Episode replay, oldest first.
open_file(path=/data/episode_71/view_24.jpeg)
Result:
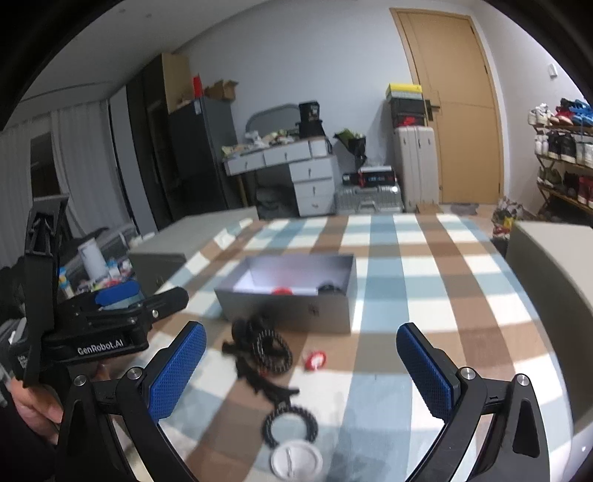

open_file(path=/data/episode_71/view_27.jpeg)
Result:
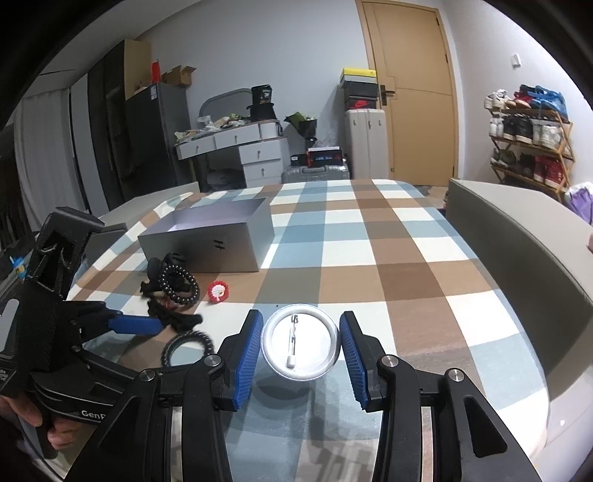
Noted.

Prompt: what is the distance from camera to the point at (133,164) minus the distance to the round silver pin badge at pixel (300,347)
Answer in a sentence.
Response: My estimate is 1.651m.

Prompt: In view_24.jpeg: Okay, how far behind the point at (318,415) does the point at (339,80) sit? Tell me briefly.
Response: 1.441m, approximately.

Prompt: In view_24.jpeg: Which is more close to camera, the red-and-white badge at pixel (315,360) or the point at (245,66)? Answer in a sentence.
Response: The closer one is the red-and-white badge at pixel (315,360).

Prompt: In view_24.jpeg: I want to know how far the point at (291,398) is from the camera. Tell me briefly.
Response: 0.198m, roughly.

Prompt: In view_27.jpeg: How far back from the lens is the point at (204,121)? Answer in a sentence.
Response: That's 1.612m.

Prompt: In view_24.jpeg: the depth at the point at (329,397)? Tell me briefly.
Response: About 0.193m.

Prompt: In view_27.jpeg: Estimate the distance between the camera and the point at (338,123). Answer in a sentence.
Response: That's 1.845m.

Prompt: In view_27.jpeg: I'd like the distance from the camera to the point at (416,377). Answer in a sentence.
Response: That's 0.063m.

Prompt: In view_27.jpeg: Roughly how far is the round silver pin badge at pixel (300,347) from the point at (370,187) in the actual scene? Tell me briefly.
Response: About 0.517m.

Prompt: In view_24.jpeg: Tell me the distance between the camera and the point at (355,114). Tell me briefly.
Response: Estimated at 1.753m.

